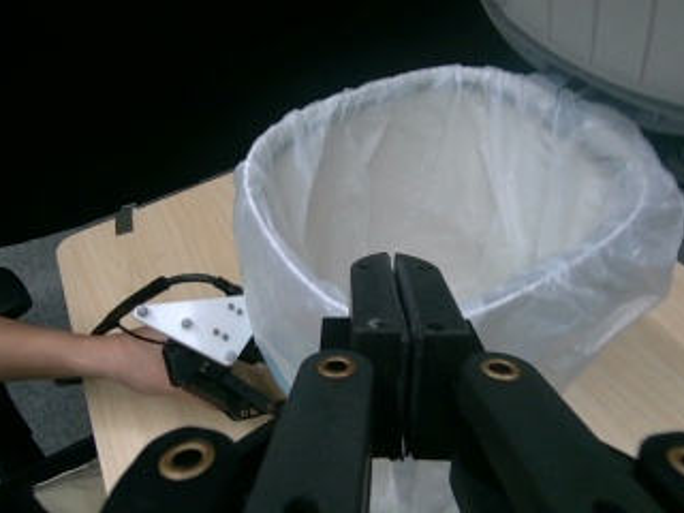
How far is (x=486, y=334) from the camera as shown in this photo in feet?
0.65

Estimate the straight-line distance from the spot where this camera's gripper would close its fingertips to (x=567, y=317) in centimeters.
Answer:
13.0

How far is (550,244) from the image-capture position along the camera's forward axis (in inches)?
12.27

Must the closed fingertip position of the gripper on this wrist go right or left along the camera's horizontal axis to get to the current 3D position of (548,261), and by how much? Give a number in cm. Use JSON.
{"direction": "right", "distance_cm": 8.4}

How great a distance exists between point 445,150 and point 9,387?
131.4 cm

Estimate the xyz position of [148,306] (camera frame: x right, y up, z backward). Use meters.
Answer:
(-0.123, -0.032, -0.295)

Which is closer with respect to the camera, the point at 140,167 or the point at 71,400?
the point at 71,400

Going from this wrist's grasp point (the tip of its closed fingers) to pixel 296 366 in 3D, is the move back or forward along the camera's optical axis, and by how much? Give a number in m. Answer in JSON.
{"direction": "forward", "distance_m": 0.145}

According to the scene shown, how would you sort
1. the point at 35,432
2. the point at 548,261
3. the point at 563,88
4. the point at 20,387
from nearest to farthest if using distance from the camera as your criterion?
the point at 548,261 < the point at 563,88 < the point at 35,432 < the point at 20,387

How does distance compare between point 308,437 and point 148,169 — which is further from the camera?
point 148,169

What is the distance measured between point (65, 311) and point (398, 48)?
4.084 feet

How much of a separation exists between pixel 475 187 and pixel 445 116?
0.223ft

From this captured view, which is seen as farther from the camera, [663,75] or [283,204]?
[283,204]

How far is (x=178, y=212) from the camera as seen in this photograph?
0.60 m

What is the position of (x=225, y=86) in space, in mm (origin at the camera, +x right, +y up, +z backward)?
(-308, 451, -1229)

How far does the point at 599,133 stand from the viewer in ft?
0.87

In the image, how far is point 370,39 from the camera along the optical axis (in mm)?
1357

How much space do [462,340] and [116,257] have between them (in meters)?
0.56

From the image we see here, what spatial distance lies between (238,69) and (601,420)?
114.6 centimetres

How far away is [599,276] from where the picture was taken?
8.28 inches

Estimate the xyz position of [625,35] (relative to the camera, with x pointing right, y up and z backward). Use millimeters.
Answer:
(143, 112, -232)

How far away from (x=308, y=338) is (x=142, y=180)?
1.23 metres

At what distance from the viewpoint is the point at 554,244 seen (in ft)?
1.01

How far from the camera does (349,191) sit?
348 millimetres

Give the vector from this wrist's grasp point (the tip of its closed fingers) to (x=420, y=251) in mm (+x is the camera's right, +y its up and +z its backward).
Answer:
(64, 12, -327)

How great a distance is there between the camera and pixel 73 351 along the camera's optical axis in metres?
0.38

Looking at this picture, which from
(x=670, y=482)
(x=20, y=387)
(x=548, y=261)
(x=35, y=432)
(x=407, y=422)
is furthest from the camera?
(x=20, y=387)
